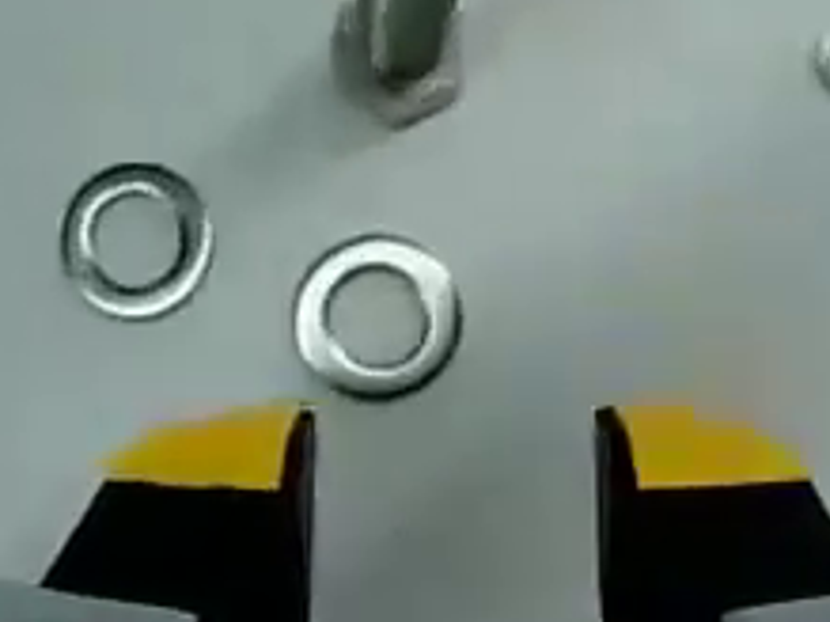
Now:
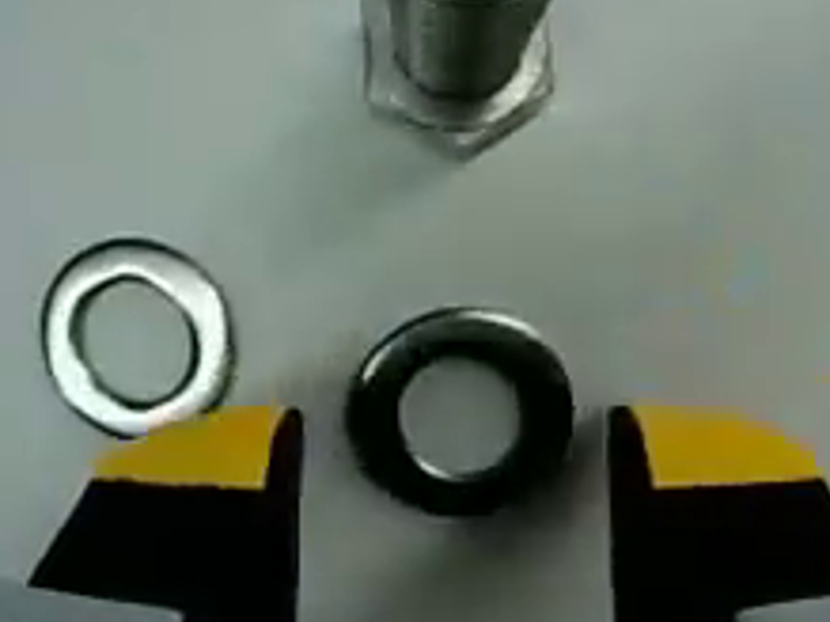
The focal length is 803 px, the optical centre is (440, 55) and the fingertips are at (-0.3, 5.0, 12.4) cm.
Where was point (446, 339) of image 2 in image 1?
[373, 261]
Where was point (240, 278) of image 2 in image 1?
[221, 202]
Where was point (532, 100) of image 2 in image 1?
[450, 87]
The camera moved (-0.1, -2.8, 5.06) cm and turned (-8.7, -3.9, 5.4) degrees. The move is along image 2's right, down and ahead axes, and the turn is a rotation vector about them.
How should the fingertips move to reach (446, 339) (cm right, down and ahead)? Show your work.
In image 1: (373, 261)
Lens distortion: small
With the camera's turn undone = (373, 261) rotated by (8.7, 3.9, -5.4) degrees = (442, 137)
Shift in y = 137 - 339 = -202 px
Pixels from centre = 137 - 55 = 82 px
Depth = (focal length * move down - pixels from centre * move ahead) / shift = (803 * (-2.8) - 82 * 5.06) / (-202) = (-2248.4 - 414.92) / (-202) = -2663.32 / (-202) = 13.2 cm
Right of the camera ≈ 0.1 cm
Down from the camera ≈ 4.9 cm
From the fingertips = (right, down, depth) - fingertips = (0.1, 4.9, 13.2) - (-0.3, 5.0, 12.4) = (0.4, -0.1, 0.8) cm
Between the fingers? maybe
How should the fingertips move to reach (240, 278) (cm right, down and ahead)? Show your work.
In image 1: (221, 202)
Lens distortion: small
With the camera's turn undone = (221, 202) rotated by (8.7, 3.9, -5.4) degrees = (291, 94)
Shift in y = 94 - 278 = -184 px
Pixels from centre = 94 - 55 = 39 px
Depth = (focal length * move down - pixels from centre * move ahead) / shift = (803 * (-2.8) - 39 * 5.06) / (-184) = (-2248.4 - 197.34) / (-184) = -2445.74 / (-184) = 13.3 cm
Right of the camera ≈ -3.5 cm
Down from the camera ≈ 3.9 cm
From the fingertips = (right, down, depth) - fingertips = (-3.5, 3.9, 13.3) - (-0.3, 5.0, 12.4) = (-3.2, -1.1, 0.9) cm
Between the fingers? maybe
